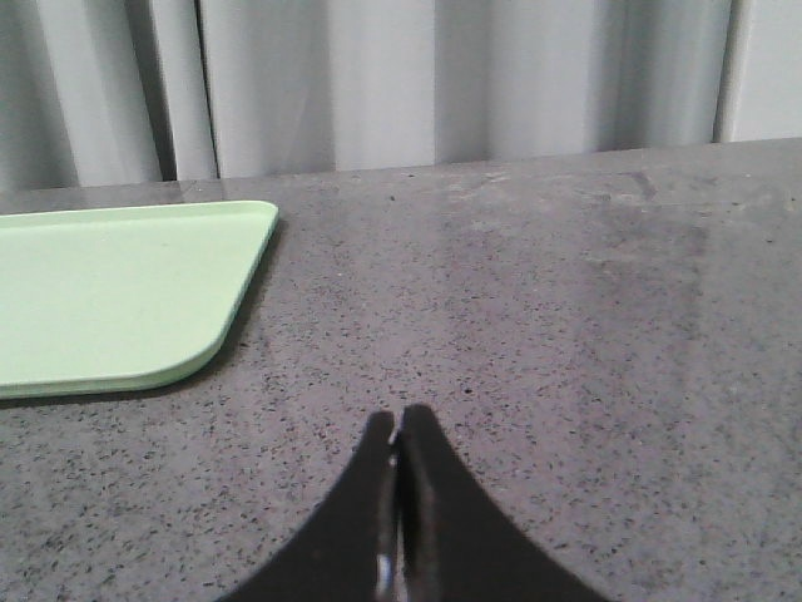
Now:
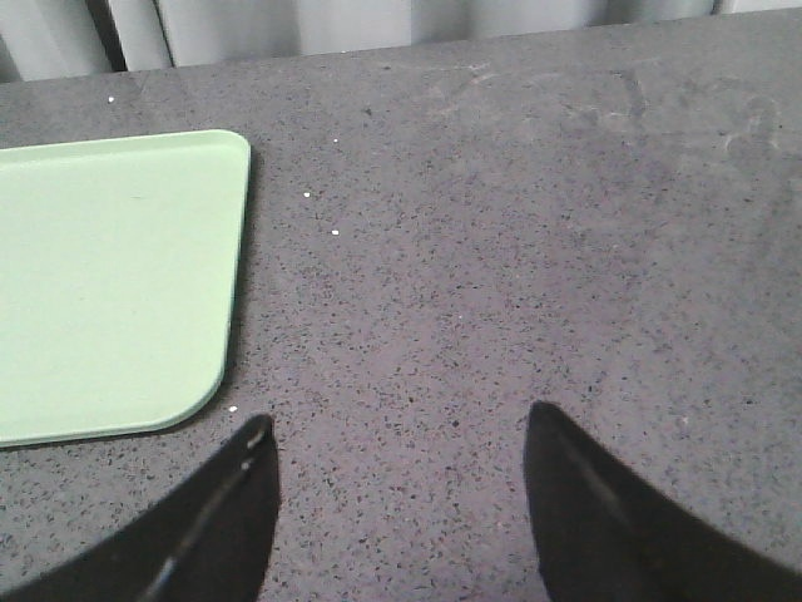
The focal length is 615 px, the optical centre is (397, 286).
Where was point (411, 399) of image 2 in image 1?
[420, 373]
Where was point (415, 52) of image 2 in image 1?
[437, 167]
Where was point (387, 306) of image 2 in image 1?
[399, 310]
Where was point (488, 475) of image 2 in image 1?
[504, 431]
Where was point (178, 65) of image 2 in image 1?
[223, 177]
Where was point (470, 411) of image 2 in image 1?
[485, 382]
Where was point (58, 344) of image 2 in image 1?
[56, 334]
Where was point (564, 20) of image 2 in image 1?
[573, 148]
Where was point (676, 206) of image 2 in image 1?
[696, 245]
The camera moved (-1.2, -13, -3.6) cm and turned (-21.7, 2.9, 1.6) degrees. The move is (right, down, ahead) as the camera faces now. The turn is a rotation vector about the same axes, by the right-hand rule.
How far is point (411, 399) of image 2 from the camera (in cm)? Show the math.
Match in image 1: (420, 373)
Lens distortion: small
Corrected for the turn = (420, 373) rotated by (21.7, -2.9, -1.6) degrees = (388, 136)
Disparity in y = 136 - 399 = -263 px
Pixels from centre = 136 - 286 = -150 px
Depth = (focal length * move down - pixels from centre * move ahead) / disparity = (615 * (-13) - (-150) * (-3.6)) / (-263) = (-7995 - 540) / (-263) = -8535 / (-263) = 32.5 cm
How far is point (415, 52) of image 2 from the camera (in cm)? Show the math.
Match in image 1: (437, 167)
Lens distortion: small
Corrected for the turn = (437, 167) rotated by (21.7, -2.9, -1.6) degrees = (402, -108)
Disparity in y = -108 - 52 = -160 px
Pixels from centre = -108 - 286 = -394 px
Depth = (focal length * move down - pixels from centre * move ahead) / disparity = (615 * (-13) - (-394) * (-3.6)) / (-160) = (-7995 - 1418.4) / (-160) = -9413.4 / (-160) = 58.8 cm
